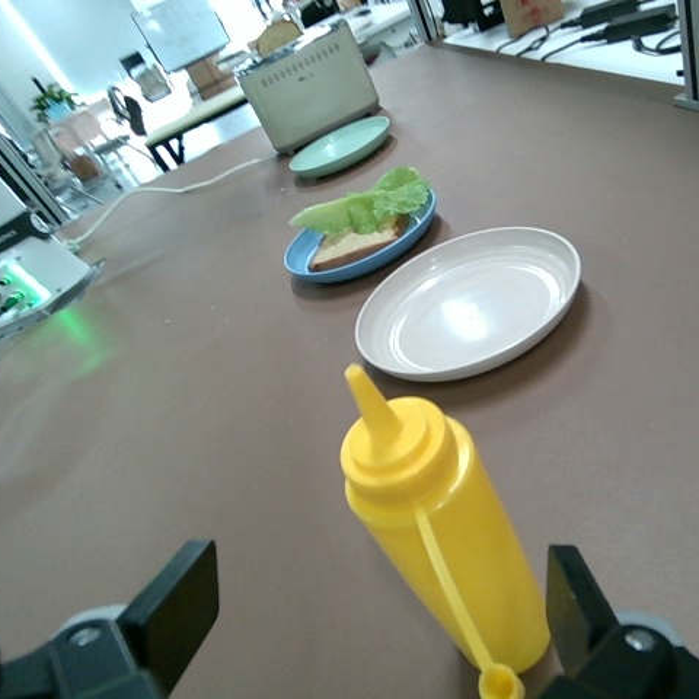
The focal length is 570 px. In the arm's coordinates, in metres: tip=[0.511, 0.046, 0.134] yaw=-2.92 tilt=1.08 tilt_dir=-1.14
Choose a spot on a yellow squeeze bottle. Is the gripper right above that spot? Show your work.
Yellow squeeze bottle: pixel (450, 539)
Going straight down, the gripper lands: below the picture
Gap right in the picture ~ 0.012 m
Gap up in the picture ~ 0.017 m
Picture right, in the arm's axes = (cos(yaw), sin(yaw)) = (cos(-2.92), sin(-2.92)) = (-0.976, -0.220)
Picture up, in the arm's axes = (-sin(yaw), cos(yaw)) = (0.220, -0.976)
Move = gap right * picture right + gap up * picture up = 0.012 * (-0.976, -0.220) + 0.017 * (0.220, -0.976) = (-0.008, -0.019) m
New position = tip + move = (0.511, 0.046) + (-0.008, -0.019) = (0.503, 0.027) m
Distance to move = sqrt((-0.008)**2 + (-0.019)**2) = 0.021 m
Lined up (within 0.02 m)? 0.021 >= 0.02, so no
